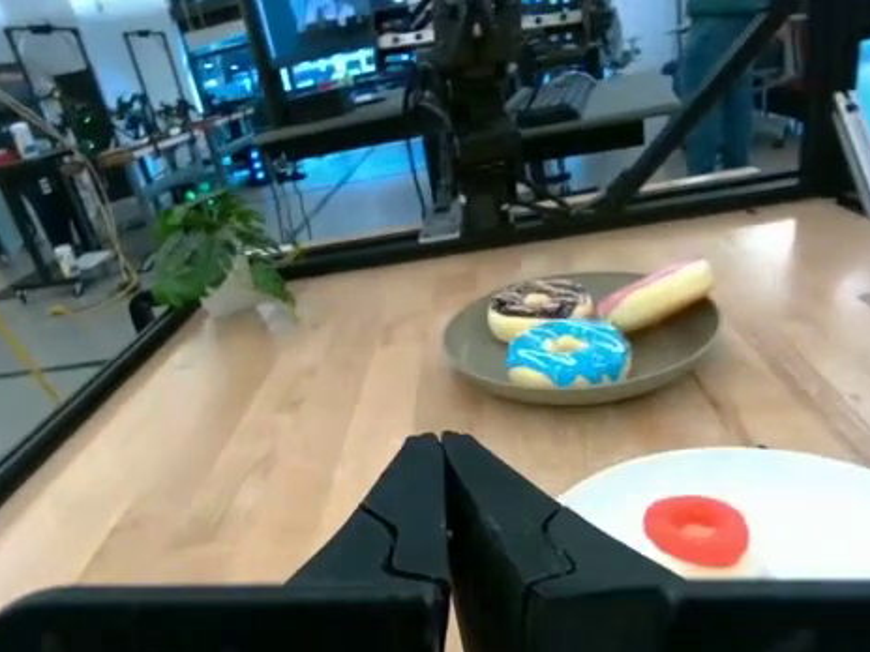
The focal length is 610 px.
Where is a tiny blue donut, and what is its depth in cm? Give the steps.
Pixel: (569, 355)
Endpoints: (509, 355), (630, 355)
Size in the image = 630 - 509 = 121 px
Actual size ≈ 8.0 cm
Distance from the camera = focal length · actual size / size in the image = 610 · 8.0 / 121 = 40.3 cm
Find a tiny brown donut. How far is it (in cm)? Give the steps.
Pixel: (540, 300)
Endpoints: (489, 320), (586, 290)
Size in the image = √((586 - 489)² + (320 - 290)²) = 102 px
Actual size ≈ 8.3 cm
Distance from the camera = focal length · actual size / size in the image = 610 · 8.3 / 102 = 49.6 cm
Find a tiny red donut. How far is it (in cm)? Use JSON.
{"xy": [694, 525], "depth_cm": 27.1}
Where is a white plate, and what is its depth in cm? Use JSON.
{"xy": [848, 523], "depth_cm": 26.8}
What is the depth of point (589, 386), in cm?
38.4
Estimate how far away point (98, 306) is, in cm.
383.8
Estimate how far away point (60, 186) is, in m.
4.303
